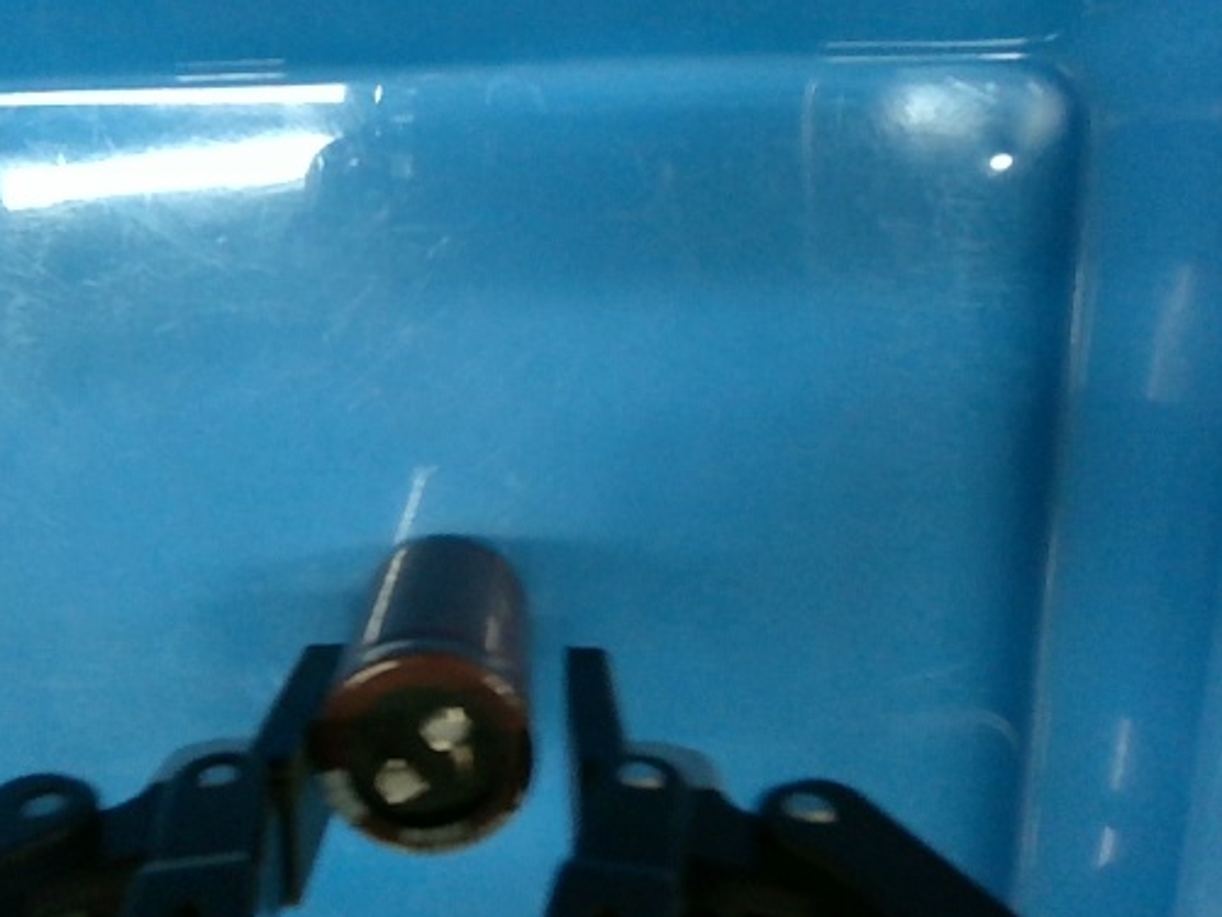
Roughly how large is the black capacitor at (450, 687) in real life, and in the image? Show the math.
Physical size ≈ 4.7 cm
Edge pixels: (379, 841), (508, 565)
Size in the image = √((508 − 379)² + (841 − 565)²) = 305 px
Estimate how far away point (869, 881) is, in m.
0.097
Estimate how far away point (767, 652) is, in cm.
16.9
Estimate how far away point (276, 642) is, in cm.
16.9
